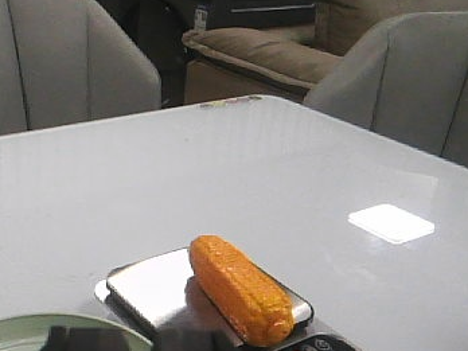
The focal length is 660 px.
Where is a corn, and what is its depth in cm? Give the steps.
Pixel: (252, 301)
Edges: (219, 308), (258, 269)
Apparent size = sqrt((258 - 219)^2 + (308 - 269)^2) = 55 px
Physical size ≈ 4.3 cm
Distance from the camera = focal length * physical size / apparent size = 660 * 4.3 / 55 = 51.6 cm
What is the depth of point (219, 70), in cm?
203.0
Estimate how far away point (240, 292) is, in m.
0.50
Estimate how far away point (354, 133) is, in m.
1.06
